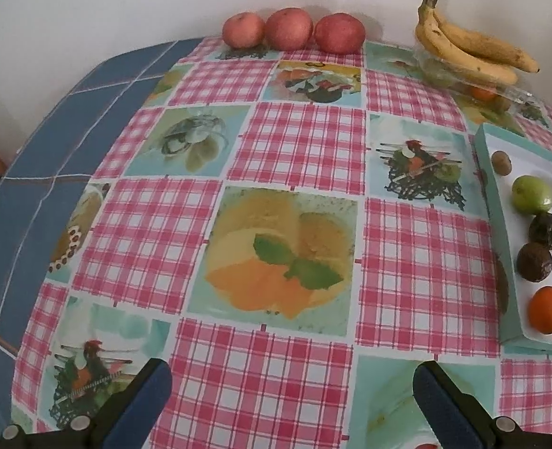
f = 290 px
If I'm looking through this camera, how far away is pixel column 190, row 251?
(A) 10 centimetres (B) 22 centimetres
(B) 22 centimetres
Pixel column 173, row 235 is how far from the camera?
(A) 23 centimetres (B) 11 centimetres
(A) 23 centimetres
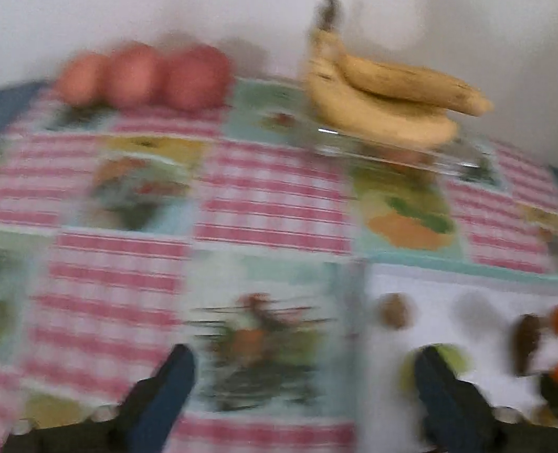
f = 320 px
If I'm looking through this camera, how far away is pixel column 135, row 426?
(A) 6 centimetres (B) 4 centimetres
(A) 6 centimetres
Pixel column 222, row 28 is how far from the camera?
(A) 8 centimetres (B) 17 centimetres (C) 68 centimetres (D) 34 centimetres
(D) 34 centimetres
